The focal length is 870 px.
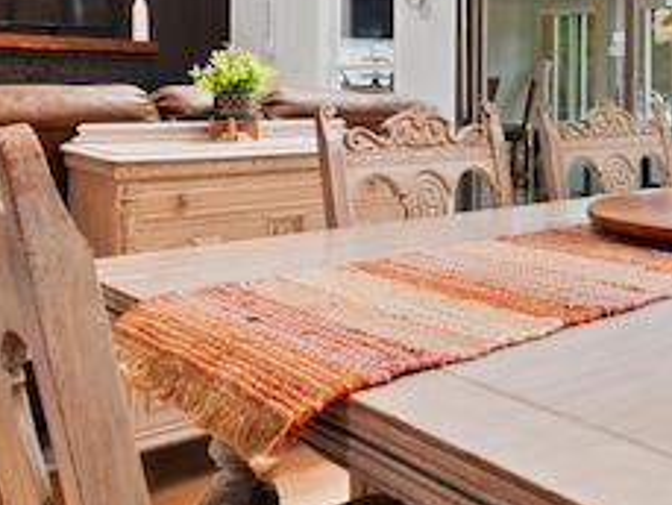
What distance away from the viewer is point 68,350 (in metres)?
0.50

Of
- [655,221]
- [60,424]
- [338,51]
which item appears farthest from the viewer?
[338,51]

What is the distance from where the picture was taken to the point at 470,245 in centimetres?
128

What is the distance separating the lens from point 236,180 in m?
2.53

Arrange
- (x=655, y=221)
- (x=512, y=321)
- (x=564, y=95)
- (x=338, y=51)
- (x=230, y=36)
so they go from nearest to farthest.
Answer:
(x=512, y=321) < (x=655, y=221) < (x=564, y=95) < (x=338, y=51) < (x=230, y=36)

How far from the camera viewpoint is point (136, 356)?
37.0 inches

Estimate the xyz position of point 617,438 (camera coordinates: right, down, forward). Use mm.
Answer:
(189, 124, 582)

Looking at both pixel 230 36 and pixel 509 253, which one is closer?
pixel 509 253

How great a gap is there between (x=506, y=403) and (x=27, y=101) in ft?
7.43

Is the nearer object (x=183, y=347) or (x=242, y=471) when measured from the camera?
(x=183, y=347)

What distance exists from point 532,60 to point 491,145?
3328mm

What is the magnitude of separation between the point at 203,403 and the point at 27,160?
1.22 ft

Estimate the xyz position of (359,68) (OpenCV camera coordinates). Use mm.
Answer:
(185, -1351, 6424)

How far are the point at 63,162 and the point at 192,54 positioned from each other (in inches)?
203

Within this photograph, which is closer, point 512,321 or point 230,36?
point 512,321

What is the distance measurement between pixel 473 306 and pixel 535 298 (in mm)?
75

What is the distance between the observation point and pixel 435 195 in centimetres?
172

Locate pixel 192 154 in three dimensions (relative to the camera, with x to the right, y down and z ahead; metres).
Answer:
(-0.36, -0.27, 2.44)

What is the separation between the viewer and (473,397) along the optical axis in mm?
682

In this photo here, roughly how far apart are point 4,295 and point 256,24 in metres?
6.86

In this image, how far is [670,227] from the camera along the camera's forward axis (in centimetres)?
118

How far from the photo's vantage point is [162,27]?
7526 mm

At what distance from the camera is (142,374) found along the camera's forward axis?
0.92m
